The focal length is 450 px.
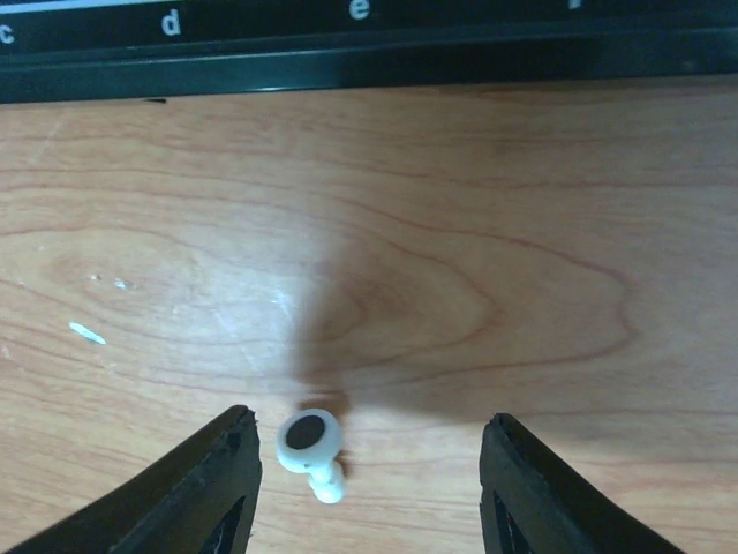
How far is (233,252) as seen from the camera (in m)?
0.104

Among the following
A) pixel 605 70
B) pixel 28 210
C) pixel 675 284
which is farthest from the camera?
pixel 28 210

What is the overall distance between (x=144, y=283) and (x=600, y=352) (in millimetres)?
107

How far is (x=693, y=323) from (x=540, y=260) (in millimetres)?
34

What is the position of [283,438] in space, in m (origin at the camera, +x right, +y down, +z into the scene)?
(-0.021, 0.039, 0.109)

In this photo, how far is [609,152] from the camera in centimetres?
8.4

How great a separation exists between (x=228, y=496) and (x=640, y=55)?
96 mm

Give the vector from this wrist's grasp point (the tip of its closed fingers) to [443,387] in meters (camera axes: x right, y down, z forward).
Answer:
(0.016, -0.006, 0.010)

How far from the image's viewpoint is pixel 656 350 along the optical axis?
94mm

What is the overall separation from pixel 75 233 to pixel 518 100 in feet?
0.345

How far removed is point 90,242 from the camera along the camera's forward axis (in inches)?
4.31

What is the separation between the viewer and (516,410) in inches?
4.09

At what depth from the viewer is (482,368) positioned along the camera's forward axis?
0.102 meters

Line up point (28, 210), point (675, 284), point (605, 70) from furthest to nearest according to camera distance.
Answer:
point (28, 210)
point (675, 284)
point (605, 70)

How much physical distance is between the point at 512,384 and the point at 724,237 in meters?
0.051

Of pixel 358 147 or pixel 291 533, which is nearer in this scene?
pixel 358 147

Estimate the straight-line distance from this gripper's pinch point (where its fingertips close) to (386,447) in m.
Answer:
0.021

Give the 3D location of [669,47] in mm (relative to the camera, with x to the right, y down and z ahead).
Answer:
(43, -32, 64)

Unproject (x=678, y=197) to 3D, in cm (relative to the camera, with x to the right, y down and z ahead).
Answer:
(5.9, -1.5, 8.4)

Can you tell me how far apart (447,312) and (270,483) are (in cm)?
7.0

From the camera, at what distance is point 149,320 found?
114 mm

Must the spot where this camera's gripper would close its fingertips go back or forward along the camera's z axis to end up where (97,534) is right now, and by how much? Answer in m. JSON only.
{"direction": "back", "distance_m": 0.047}

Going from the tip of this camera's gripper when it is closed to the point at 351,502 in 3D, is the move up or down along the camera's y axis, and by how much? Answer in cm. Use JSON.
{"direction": "down", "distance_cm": 2.9}

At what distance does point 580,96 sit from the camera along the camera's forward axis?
0.082 meters

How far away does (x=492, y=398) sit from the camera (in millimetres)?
104

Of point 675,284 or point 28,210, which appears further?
point 28,210

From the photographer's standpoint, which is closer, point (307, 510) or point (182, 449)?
point (182, 449)
